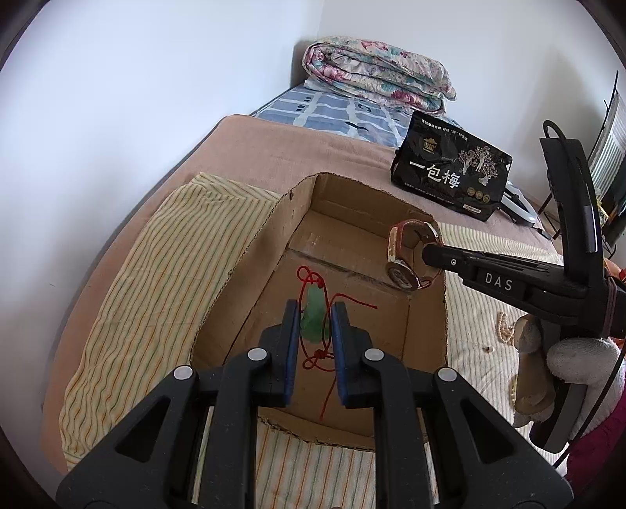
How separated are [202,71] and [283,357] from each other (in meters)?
0.49

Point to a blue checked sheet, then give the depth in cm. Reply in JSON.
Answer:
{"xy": [335, 110], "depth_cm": 74.5}

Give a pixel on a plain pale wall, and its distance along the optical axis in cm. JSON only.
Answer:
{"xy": [137, 97], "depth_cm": 21.4}

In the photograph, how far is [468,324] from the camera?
0.25m

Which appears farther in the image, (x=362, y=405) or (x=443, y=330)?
(x=443, y=330)

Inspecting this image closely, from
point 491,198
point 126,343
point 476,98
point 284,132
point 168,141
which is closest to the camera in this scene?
point 126,343

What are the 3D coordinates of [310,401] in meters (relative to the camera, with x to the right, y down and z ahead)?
(-0.003, 0.126, 0.170)

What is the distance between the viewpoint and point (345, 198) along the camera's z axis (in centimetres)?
30.0

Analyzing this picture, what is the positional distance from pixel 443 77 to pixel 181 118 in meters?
1.07

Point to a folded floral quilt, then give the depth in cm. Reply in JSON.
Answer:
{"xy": [375, 74], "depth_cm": 86.2}

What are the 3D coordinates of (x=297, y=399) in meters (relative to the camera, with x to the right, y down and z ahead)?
(-0.014, 0.124, 0.170)

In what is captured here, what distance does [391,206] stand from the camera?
0.937ft

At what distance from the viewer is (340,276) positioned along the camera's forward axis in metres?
0.26

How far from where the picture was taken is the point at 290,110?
694mm

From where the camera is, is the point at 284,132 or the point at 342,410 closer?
the point at 342,410

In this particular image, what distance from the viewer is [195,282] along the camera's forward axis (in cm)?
22.5

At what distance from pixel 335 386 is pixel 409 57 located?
1.20 meters

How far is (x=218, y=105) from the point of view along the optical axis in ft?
1.46

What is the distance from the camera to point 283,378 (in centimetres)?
6.7

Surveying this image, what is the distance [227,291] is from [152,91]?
12.55 inches
